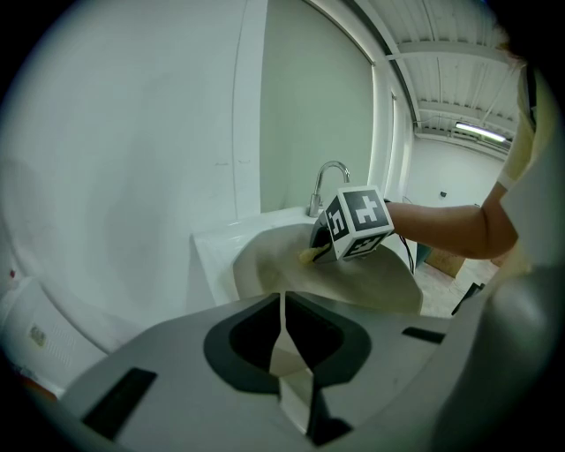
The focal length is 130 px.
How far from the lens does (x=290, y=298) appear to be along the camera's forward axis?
9.5 cm

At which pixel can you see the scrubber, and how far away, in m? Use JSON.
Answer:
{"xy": [310, 257], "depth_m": 0.297}

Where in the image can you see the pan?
(363,283)

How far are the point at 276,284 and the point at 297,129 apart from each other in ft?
2.46

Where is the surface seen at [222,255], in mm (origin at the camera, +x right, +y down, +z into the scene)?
(-166, 84, 346)

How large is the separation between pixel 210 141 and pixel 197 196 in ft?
0.55

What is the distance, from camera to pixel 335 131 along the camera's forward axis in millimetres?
821

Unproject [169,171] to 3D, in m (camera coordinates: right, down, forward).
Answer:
(-0.313, -0.149, 0.289)

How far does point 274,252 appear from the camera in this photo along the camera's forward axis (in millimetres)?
312

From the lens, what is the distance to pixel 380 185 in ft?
4.76

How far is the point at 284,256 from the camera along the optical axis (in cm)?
32.0

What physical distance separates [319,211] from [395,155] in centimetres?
268.4

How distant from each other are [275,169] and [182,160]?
1.428 feet

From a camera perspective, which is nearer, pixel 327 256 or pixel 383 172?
pixel 327 256

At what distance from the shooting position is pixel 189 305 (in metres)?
0.44

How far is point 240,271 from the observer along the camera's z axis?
0.666 ft

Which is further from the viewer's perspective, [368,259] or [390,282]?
[368,259]

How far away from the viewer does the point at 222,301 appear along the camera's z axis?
0.686ft
